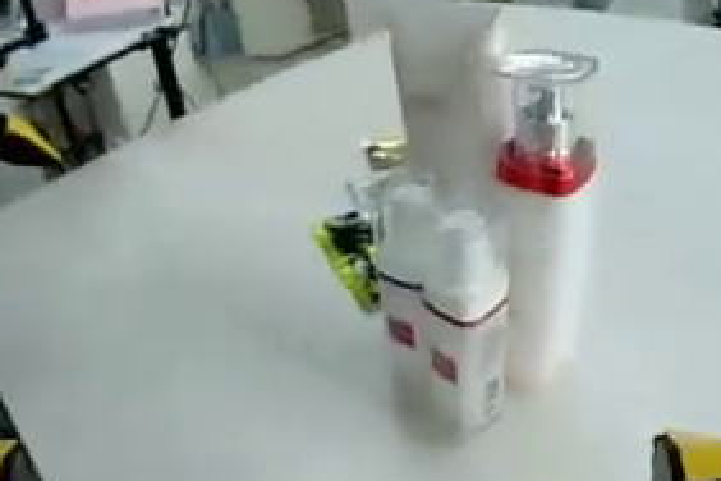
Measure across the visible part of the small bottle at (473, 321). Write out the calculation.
True size ≈ 3.4 cm
Edge pixels: (425, 321), (507, 321)
Size in the image = 507 − 425 = 82 px
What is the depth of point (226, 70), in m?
3.80
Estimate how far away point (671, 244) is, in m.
0.34
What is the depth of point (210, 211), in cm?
49.9
